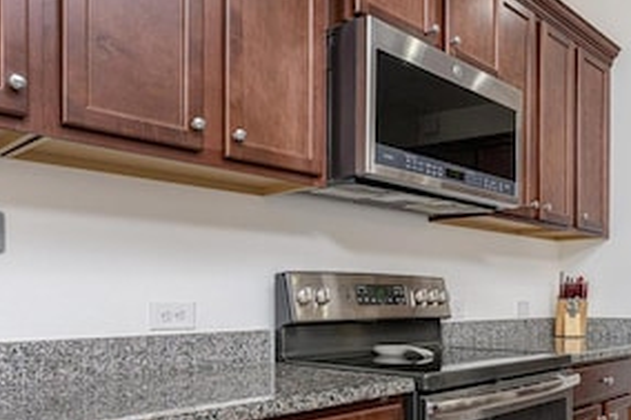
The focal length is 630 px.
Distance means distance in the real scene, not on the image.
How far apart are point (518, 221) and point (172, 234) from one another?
1.47 metres

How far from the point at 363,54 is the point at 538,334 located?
1897 millimetres

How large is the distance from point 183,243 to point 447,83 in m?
0.97

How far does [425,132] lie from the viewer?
206 centimetres

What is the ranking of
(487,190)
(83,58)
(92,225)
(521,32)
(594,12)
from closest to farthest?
1. (83,58)
2. (92,225)
3. (487,190)
4. (521,32)
5. (594,12)

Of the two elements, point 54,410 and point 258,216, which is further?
point 258,216

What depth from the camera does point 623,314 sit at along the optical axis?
3.10 meters

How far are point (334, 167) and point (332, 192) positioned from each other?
0.75 feet

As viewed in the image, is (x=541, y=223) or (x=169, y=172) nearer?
(x=169, y=172)

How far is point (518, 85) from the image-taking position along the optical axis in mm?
2673

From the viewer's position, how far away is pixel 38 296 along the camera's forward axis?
1.73 m

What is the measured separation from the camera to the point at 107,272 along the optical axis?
1842 mm

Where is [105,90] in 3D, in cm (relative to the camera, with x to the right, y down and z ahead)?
(-43, -24, 157)

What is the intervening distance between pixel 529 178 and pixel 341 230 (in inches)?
35.9

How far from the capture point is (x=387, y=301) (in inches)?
91.4

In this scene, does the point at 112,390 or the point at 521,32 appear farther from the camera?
the point at 521,32

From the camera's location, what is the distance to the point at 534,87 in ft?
9.07

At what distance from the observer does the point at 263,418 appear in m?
1.30

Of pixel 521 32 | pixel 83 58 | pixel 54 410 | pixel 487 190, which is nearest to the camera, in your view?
pixel 54 410

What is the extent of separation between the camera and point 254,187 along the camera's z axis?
2054 mm

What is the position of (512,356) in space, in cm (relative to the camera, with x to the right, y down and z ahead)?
(65, 48, 197)

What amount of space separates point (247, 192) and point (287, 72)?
42 cm

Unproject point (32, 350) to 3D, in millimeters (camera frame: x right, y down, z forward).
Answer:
(-654, 348, 1665)
